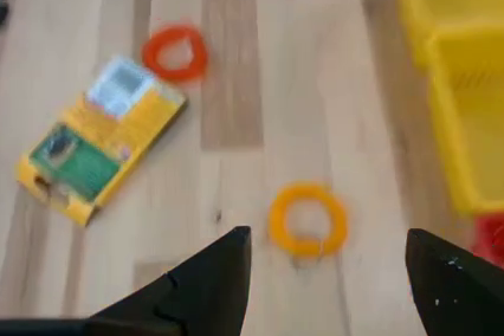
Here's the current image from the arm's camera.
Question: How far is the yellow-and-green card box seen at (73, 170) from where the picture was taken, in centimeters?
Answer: 26.1

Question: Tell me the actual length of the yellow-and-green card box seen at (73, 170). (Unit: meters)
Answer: 0.116

